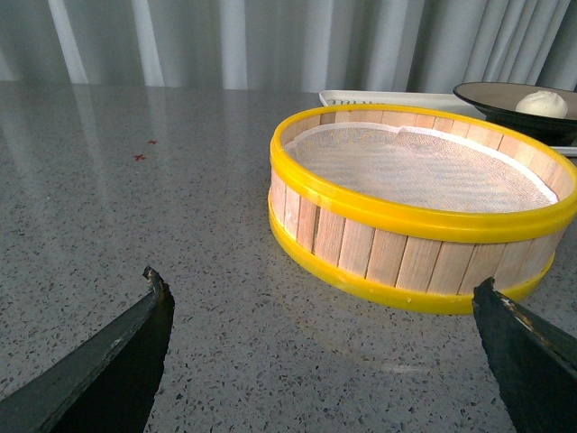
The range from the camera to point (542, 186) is 27.3 centimetres.
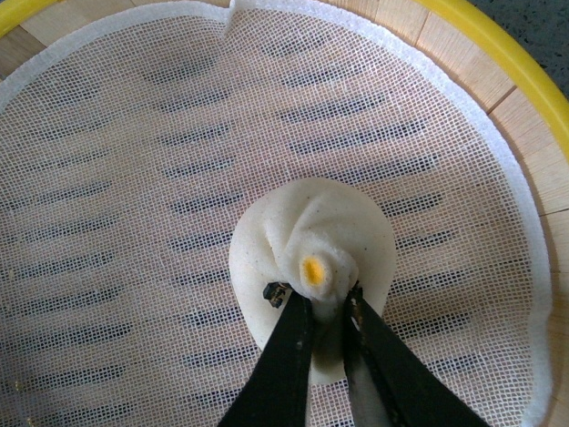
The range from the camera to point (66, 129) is 13.5 centimetres.
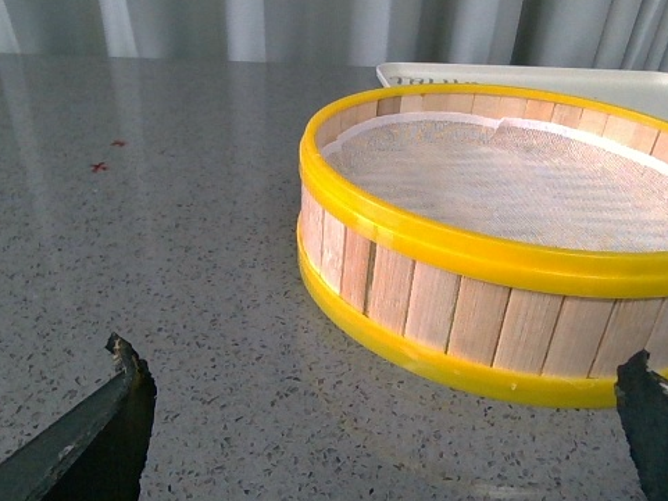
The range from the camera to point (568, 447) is 19.5 centimetres.
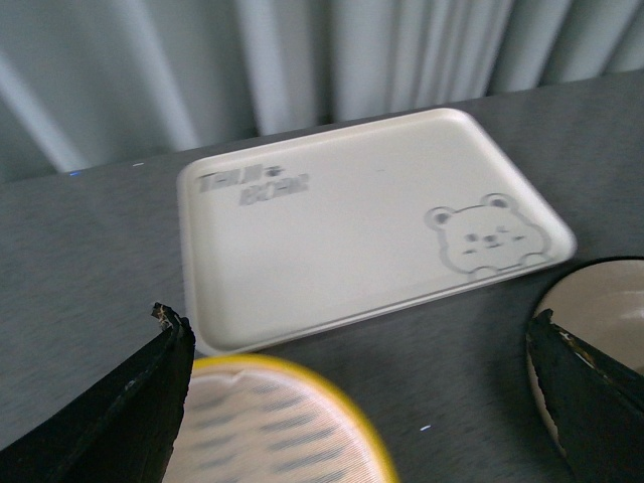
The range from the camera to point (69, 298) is 41.4 centimetres.
